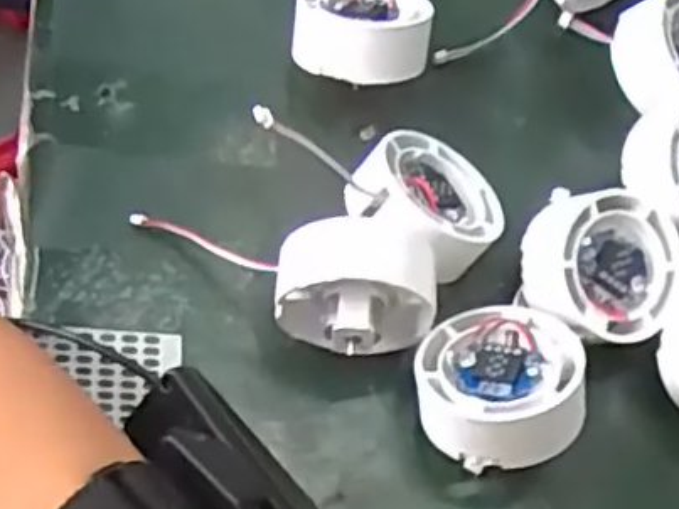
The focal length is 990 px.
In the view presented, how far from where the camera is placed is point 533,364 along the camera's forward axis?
0.335 metres

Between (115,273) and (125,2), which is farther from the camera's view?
(125,2)

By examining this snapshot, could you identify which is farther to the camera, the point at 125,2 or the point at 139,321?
the point at 125,2

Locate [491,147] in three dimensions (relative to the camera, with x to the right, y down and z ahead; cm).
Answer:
(6.3, -4.5, 42.8)

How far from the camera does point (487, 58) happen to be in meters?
0.461

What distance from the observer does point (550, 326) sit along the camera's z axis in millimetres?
347

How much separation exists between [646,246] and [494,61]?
0.131m

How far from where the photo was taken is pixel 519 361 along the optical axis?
33.7 cm

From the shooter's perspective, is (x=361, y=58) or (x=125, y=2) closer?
(x=361, y=58)

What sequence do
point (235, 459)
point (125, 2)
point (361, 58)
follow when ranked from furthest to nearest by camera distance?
1. point (125, 2)
2. point (361, 58)
3. point (235, 459)

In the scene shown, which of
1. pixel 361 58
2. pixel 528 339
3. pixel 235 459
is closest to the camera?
pixel 235 459

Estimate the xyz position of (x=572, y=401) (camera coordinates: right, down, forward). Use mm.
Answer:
(73, 47, 320)

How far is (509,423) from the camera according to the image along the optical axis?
0.316 m

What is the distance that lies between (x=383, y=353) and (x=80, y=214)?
126 millimetres

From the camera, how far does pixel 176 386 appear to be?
306 mm

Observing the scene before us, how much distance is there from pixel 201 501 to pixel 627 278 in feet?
0.586

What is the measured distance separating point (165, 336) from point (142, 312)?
13mm

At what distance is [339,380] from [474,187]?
9.1 centimetres

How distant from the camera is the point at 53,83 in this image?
40.0 cm

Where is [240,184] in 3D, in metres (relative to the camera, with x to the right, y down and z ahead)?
(-0.039, -0.027, 0.389)

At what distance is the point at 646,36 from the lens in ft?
1.386

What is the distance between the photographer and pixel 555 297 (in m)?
0.360

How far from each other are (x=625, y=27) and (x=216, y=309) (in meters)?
0.211
